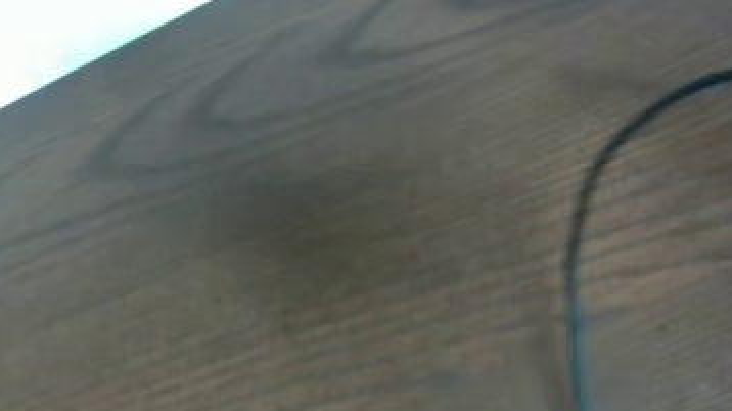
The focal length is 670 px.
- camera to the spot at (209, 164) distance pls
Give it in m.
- Maybe 0.476 meters.
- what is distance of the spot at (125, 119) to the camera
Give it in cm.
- 50.4 centimeters, roughly.
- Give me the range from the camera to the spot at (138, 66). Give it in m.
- Roughly 0.523 meters from the viewpoint.
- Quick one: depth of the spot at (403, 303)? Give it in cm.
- The camera is 41.5 centimeters from the spot at (403, 303).
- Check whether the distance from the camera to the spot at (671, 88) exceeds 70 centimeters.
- no
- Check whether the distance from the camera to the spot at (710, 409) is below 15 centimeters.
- no
